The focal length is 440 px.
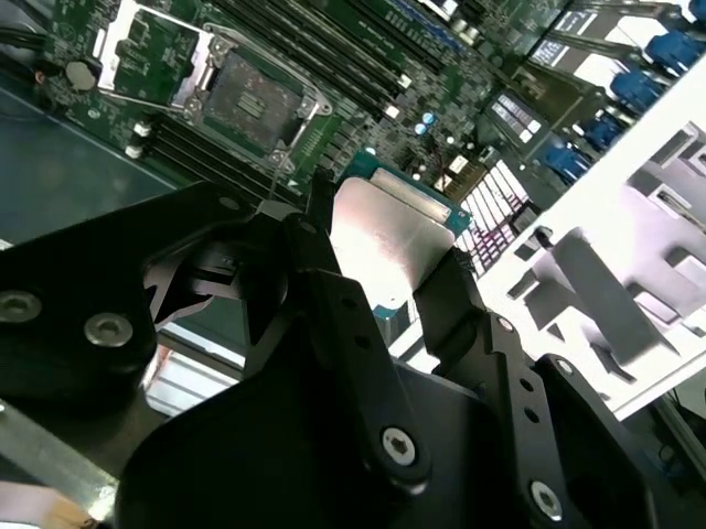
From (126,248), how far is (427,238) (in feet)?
0.307

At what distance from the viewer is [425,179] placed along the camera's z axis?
0.345m

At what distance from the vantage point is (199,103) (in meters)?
0.319

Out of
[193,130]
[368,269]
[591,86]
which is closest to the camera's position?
[368,269]

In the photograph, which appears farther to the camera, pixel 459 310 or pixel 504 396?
pixel 459 310

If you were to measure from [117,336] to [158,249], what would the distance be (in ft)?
0.077

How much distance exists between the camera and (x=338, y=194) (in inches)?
5.38

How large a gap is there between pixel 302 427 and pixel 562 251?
0.384m

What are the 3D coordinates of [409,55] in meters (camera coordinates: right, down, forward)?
(0.040, -0.142, 0.299)

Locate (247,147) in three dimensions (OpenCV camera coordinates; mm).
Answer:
(-80, -89, 339)

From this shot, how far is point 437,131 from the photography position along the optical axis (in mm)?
327

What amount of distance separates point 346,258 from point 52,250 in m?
0.092

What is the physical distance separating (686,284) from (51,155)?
1.776ft

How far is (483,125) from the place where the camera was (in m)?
0.322

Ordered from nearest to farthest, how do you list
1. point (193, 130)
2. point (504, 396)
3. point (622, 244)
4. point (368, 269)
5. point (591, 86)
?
point (504, 396)
point (368, 269)
point (591, 86)
point (193, 130)
point (622, 244)

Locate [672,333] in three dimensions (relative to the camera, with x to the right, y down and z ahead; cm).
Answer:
(33.2, 7.4, 44.7)

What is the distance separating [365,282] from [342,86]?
20.7 centimetres

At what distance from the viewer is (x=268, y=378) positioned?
2.84 inches

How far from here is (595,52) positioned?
22.2cm

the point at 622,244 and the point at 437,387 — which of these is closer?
the point at 437,387

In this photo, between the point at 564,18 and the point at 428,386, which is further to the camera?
the point at 564,18

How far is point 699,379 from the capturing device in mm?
1422

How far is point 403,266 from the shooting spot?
15.1cm
